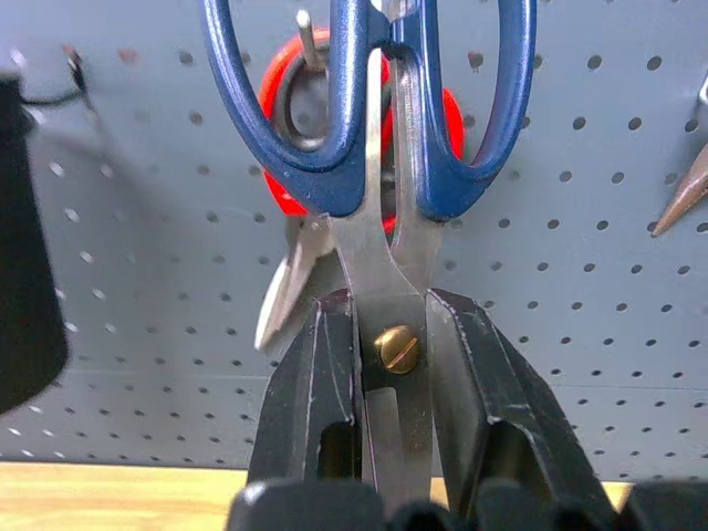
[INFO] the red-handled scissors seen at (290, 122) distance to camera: 18.3 cm
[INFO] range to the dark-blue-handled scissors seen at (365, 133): 8.5 cm
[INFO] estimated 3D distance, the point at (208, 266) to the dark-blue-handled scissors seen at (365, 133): 17.1 cm
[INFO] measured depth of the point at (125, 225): 22.5 cm
